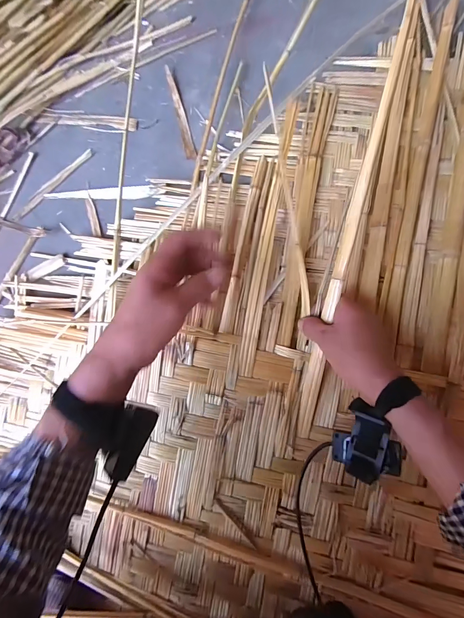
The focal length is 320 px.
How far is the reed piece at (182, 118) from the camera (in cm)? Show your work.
Endpoints: (167, 65), (192, 159)
Physical size ≈ 14.2 cm
Size in pixels = √((192 - 167)² + (159 - 65)²) = 97 px
Depth = focal length · physical size / size in pixels = 320 · 14.2 / 97 = 46.8 cm
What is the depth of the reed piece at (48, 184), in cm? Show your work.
Endpoints: (14, 218), (91, 149)
Physical size ≈ 15.5 cm
Size in pixels = √((91 - 14)² + (218 - 149)²) = 103 px
Depth = focal length · physical size / size in pixels = 320 · 15.5 / 103 = 48.2 cm
